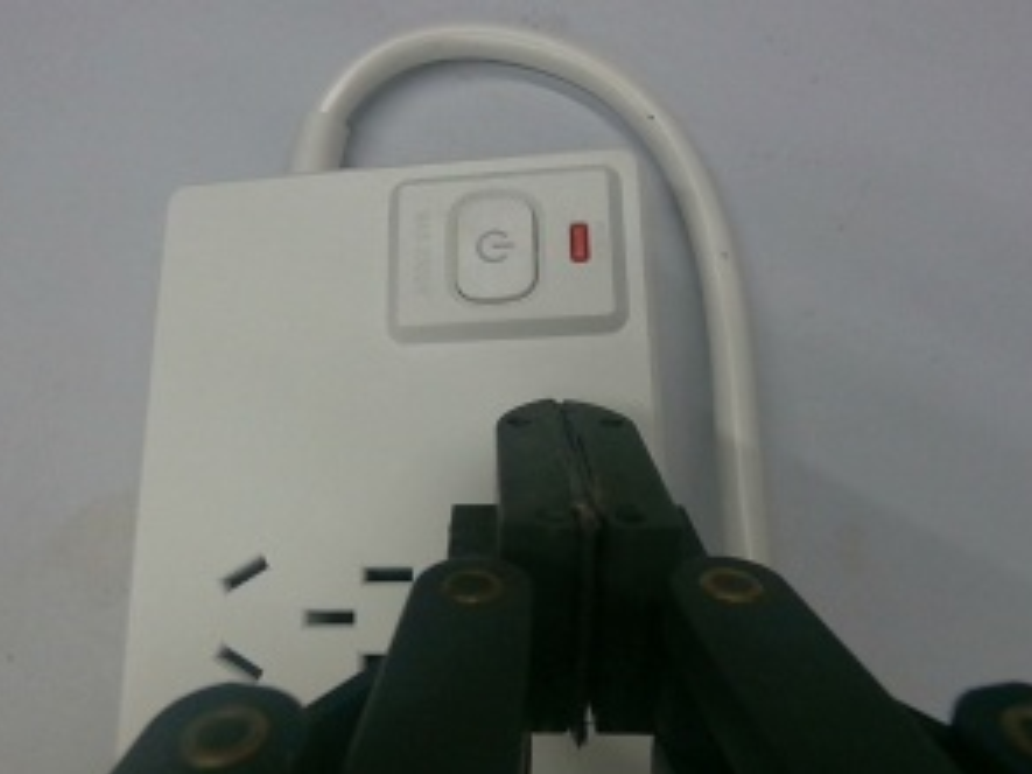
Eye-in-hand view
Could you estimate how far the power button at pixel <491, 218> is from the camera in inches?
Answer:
5.0 inches
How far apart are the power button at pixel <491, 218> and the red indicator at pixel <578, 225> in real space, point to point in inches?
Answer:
0.6 inches
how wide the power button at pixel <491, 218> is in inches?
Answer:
0.5 inches
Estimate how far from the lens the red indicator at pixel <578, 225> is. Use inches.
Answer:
4.8 inches
